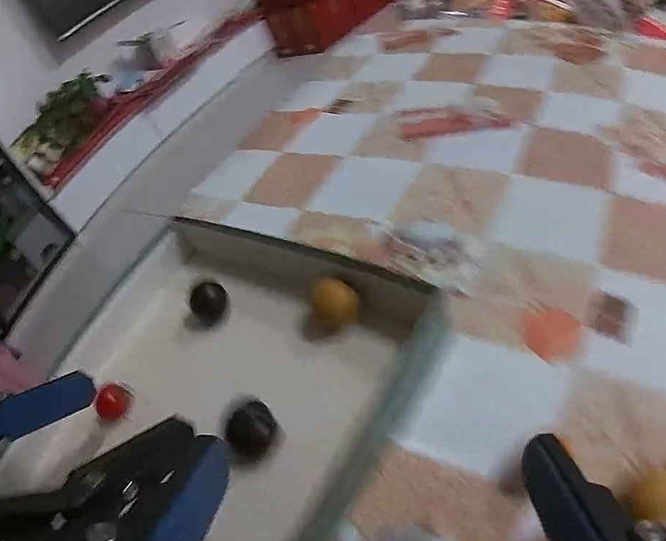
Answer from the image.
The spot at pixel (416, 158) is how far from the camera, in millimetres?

It's roughly 313 millimetres from the lens.

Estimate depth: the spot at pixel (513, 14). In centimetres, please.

Roughly 69.3 centimetres.

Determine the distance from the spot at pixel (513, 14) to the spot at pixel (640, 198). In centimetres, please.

I get 66.4 centimetres.

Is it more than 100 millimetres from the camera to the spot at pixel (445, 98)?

yes

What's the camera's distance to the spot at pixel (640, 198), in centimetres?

Maybe 22.4 centimetres.

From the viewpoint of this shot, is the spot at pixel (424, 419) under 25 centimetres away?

yes

